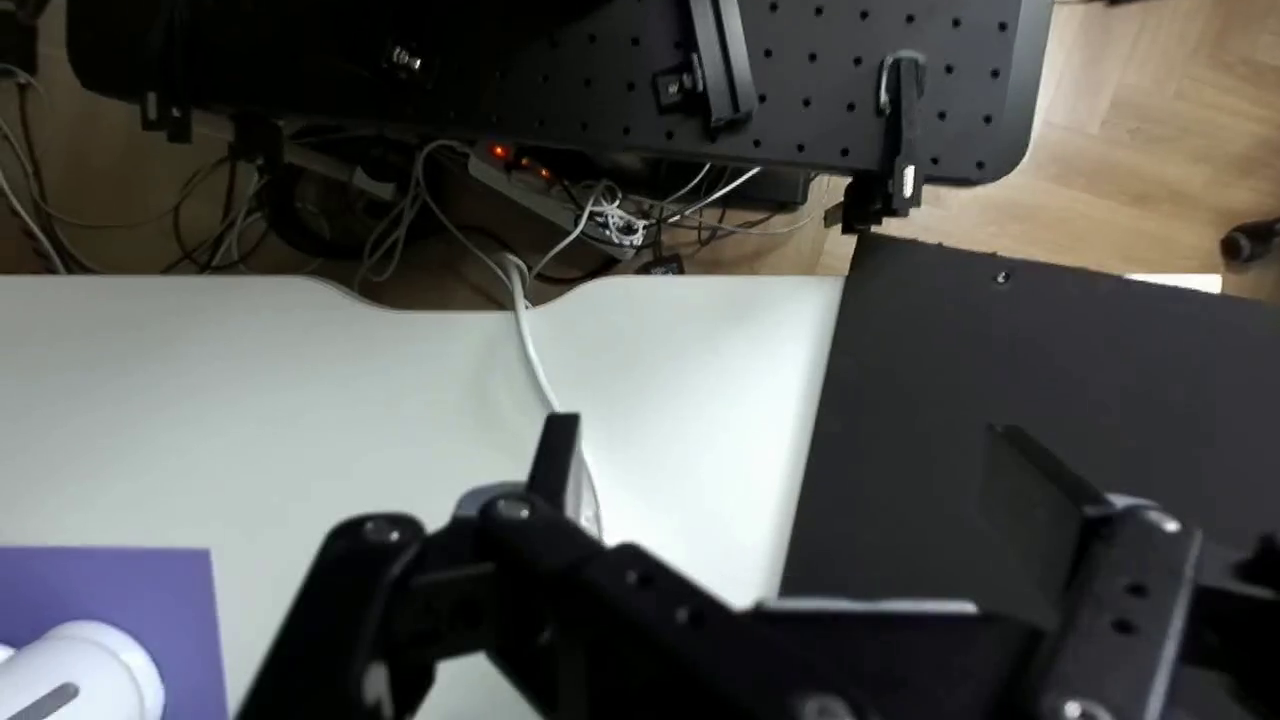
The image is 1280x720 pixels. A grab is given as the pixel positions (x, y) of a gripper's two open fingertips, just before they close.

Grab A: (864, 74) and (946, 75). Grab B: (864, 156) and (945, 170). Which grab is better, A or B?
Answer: B

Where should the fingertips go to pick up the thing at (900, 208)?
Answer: [[877, 137], [927, 138]]

